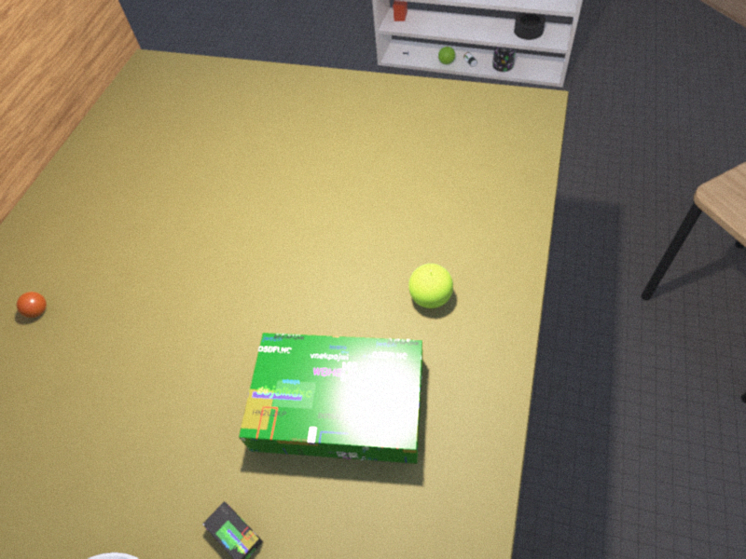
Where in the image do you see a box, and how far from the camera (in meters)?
(335, 398), 0.775 meters

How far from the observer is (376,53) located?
100.10 inches

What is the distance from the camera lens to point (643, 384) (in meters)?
1.603

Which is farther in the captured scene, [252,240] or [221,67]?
[221,67]

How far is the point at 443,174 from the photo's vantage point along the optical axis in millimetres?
1069

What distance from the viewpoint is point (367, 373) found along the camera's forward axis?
2.597 ft

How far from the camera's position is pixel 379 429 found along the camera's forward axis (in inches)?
29.35

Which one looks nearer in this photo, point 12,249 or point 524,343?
point 524,343

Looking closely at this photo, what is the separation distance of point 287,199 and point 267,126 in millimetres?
214

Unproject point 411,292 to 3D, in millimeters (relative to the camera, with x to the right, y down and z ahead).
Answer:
(59, 19, 885)

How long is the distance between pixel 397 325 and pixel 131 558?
469 mm

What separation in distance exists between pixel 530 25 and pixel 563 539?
1.873 meters

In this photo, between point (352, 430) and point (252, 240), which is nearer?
point (352, 430)

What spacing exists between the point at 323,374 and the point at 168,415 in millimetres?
246

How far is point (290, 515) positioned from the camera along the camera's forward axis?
754 mm

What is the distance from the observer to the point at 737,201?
1356 mm

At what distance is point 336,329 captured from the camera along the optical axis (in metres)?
0.904

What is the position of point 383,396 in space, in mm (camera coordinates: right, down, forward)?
(14, 156, 771)
